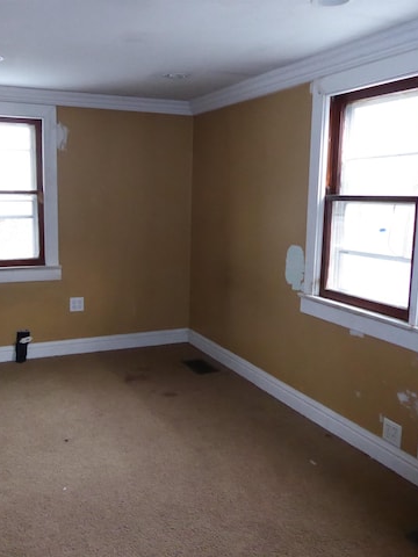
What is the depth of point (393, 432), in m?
2.799
